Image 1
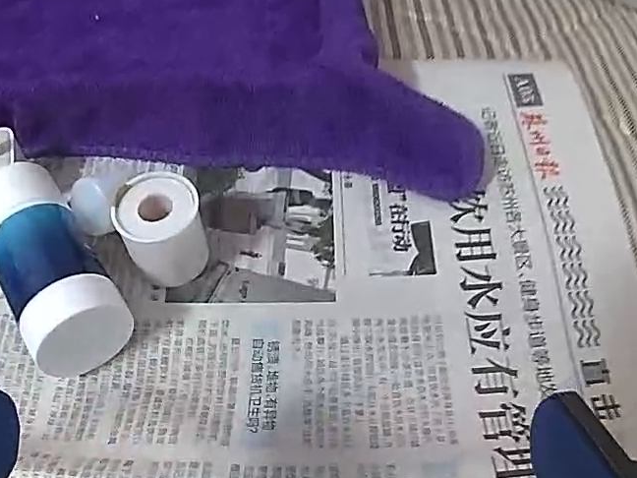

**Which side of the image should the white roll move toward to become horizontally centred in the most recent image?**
right

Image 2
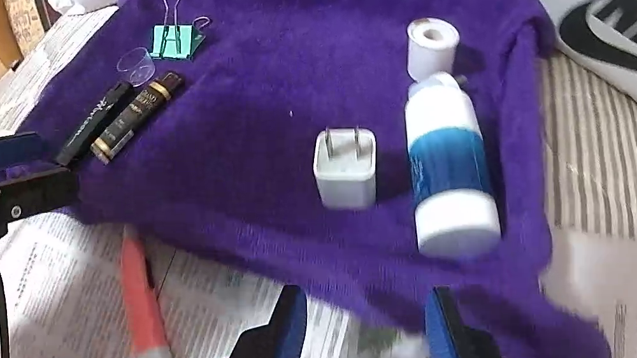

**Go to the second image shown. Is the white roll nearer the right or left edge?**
right

